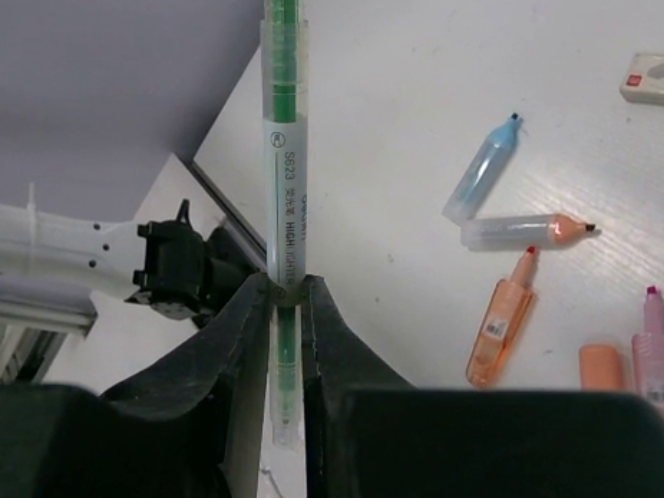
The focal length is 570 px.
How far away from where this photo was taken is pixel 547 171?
1.465ft

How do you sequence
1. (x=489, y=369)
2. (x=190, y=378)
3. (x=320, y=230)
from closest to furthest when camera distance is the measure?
(x=190, y=378), (x=489, y=369), (x=320, y=230)

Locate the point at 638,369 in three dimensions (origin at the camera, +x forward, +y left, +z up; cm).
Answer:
(36.3, -19.2, -7.5)

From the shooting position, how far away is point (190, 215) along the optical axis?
752 millimetres

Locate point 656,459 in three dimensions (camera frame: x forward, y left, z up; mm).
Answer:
(34, -19, -12)

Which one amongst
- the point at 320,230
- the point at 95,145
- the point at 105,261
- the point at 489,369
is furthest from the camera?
the point at 95,145

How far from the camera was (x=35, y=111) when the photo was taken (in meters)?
0.69

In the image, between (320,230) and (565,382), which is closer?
(565,382)

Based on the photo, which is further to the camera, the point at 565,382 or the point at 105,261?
the point at 105,261

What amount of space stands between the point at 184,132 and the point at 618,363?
65.0cm

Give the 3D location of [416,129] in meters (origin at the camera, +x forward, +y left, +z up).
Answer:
(0.544, -0.082, 0.116)

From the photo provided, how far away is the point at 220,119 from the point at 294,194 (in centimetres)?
69.2

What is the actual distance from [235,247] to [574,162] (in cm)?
38.3

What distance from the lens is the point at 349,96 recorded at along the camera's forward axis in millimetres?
617

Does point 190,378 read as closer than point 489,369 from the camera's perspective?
Yes

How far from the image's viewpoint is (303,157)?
125 mm

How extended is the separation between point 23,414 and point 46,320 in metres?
0.90

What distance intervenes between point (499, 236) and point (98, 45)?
55.3 cm

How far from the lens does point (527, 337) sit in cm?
42.6

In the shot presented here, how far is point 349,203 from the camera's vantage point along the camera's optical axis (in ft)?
1.90

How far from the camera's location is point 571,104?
0.45 meters

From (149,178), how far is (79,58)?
20.4 cm

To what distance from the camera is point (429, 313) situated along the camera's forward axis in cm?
48.6
